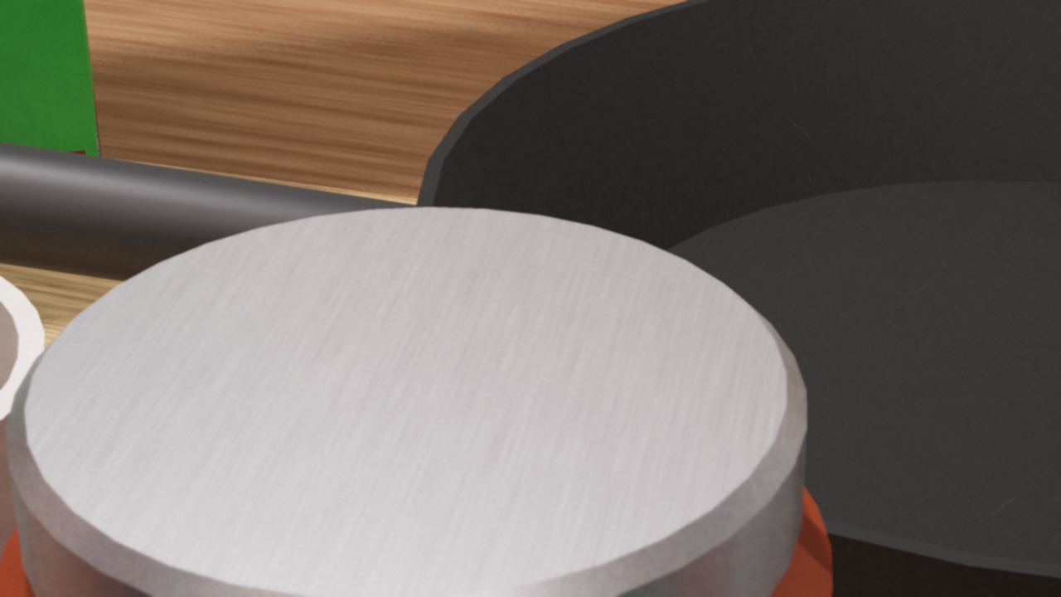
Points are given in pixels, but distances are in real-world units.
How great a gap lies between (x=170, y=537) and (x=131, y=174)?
0.215 m

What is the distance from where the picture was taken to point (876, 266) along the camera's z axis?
467 mm

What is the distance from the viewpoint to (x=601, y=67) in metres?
0.472

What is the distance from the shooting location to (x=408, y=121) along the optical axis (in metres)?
0.549

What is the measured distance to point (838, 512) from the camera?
15.24 inches

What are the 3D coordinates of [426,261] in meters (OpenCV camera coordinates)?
(-0.011, -0.004, 0.231)

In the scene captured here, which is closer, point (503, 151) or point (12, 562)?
point (12, 562)

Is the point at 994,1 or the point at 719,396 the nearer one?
the point at 719,396

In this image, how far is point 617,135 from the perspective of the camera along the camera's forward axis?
0.472 metres

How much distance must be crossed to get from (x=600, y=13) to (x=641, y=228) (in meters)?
0.154

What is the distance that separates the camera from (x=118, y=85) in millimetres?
571

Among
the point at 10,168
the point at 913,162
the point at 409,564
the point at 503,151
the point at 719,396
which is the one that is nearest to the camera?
the point at 409,564

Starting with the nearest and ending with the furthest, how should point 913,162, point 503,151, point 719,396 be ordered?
point 719,396
point 503,151
point 913,162

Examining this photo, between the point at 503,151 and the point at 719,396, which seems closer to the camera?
the point at 719,396

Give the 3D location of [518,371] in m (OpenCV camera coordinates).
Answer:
(-0.001, 0.007, 0.211)

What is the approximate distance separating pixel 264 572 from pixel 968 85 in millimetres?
351

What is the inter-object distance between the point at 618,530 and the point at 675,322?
0.036 m

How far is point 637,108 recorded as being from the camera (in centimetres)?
47.7

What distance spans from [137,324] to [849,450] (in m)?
0.210

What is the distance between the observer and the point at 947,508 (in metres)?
0.388

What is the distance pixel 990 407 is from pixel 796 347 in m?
0.041

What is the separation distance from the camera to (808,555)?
214mm

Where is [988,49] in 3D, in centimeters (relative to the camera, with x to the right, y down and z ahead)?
(10.4, -5.6, 50.4)
